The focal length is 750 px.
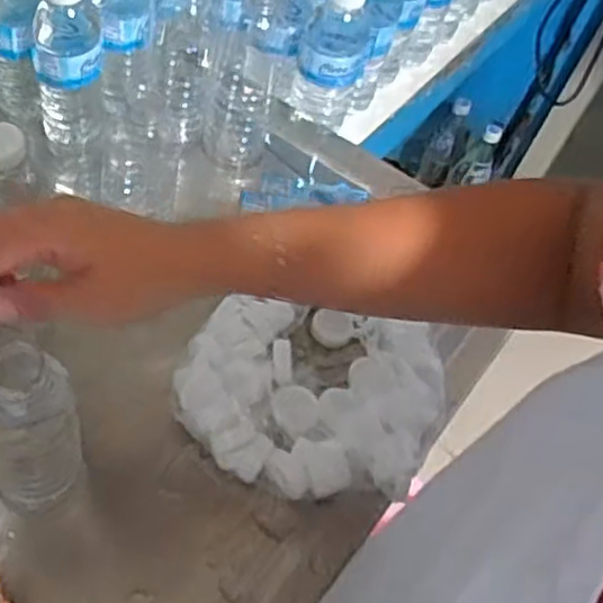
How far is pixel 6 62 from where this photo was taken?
0.604m

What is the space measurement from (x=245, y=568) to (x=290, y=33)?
45.3cm

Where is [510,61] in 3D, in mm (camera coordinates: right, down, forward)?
(385, -467, 1490)

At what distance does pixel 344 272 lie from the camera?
1.351 ft

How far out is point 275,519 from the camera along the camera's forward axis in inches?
20.69

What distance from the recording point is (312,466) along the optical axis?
0.517 metres

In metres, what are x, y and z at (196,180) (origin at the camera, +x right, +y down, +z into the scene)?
(-0.098, -0.113, 0.677)

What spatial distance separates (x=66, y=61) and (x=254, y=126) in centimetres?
20.1

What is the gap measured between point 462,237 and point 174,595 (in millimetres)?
280

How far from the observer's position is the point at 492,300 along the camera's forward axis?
0.449 meters

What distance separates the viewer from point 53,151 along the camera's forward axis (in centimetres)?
65.2

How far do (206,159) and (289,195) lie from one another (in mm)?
82

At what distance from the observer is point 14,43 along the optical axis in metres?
0.569

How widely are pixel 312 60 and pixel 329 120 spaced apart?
81mm

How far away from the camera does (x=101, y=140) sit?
65.7 centimetres

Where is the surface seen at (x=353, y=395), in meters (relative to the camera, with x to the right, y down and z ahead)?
(0.030, 0.059, 0.548)

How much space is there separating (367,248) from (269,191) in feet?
0.913

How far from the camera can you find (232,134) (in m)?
0.681
